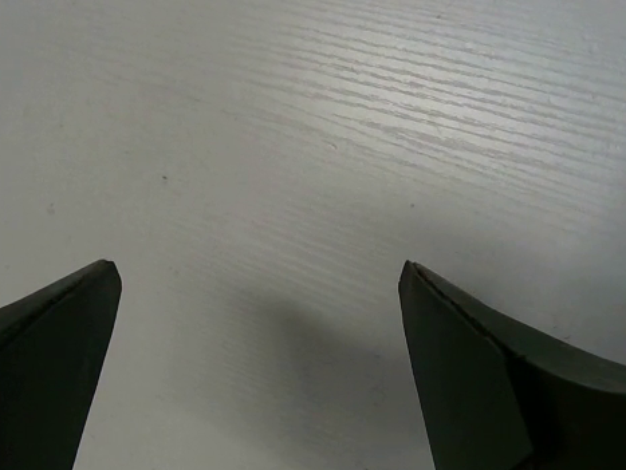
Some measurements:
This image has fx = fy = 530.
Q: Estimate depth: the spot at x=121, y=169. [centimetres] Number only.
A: 25.7
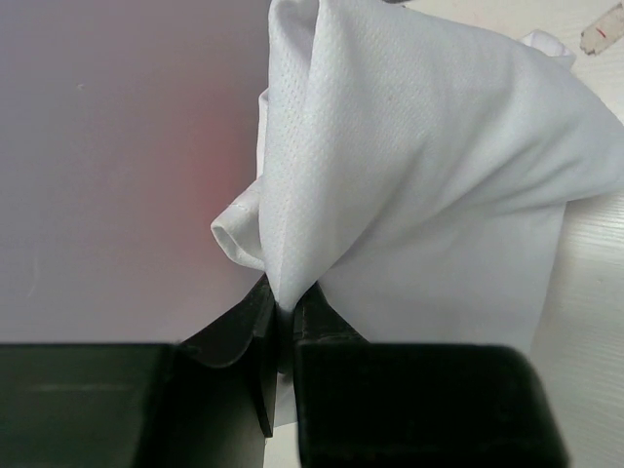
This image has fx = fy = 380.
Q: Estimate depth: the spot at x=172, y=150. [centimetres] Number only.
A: 36.7
